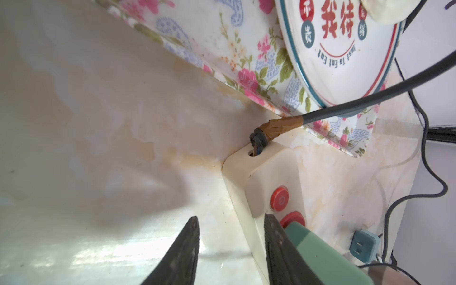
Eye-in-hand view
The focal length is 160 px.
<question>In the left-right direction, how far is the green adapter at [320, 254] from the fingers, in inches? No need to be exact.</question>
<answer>right: 2</answer>
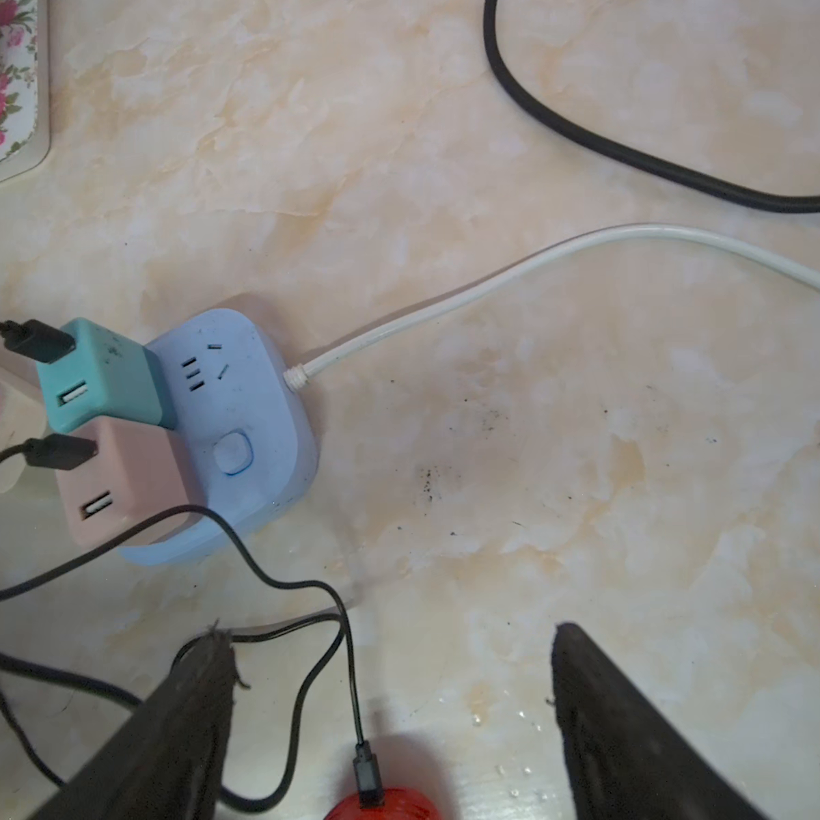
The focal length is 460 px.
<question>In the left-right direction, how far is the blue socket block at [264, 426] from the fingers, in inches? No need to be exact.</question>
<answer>left: 2</answer>
